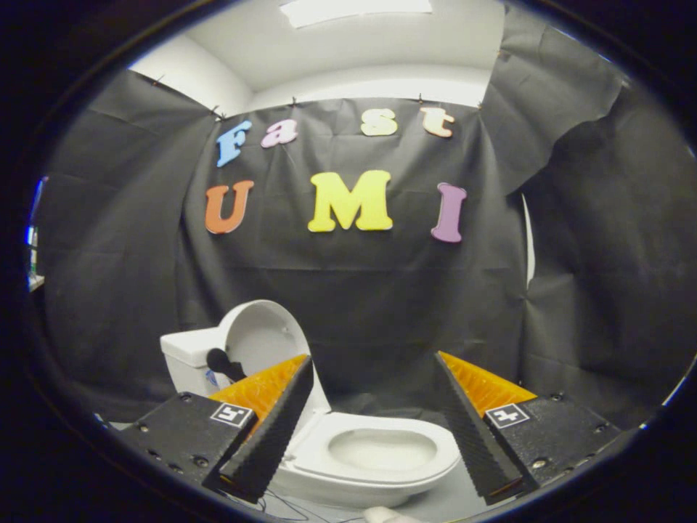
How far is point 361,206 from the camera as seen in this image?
1041mm

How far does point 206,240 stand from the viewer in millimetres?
1145

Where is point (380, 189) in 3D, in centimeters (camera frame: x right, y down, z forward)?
(14.3, -38.5, 103.1)

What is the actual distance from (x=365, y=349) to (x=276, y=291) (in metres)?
0.538

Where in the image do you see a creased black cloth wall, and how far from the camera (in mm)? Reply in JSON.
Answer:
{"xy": [371, 290], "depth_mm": 1051}

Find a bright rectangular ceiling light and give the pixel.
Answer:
(356, 10)

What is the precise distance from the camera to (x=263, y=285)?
3.652ft

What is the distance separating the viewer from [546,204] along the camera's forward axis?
2.024ft

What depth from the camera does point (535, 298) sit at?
740mm

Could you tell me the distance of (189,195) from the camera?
1158 mm

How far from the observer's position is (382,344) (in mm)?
1042

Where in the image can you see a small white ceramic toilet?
(371,455)

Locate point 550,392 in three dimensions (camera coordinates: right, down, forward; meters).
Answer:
(0.719, 0.564, 0.460)

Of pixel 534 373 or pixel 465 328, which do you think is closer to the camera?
pixel 534 373

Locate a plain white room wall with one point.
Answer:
[371, 83]

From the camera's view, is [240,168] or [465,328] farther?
[240,168]

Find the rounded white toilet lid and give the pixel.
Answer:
[262,338]

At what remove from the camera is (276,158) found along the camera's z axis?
113.8 cm

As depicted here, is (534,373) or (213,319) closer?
(534,373)

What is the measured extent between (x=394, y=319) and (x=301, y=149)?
1112 mm

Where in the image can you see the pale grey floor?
[446, 500]

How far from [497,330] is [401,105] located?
1502 millimetres

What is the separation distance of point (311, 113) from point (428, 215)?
1.006 metres
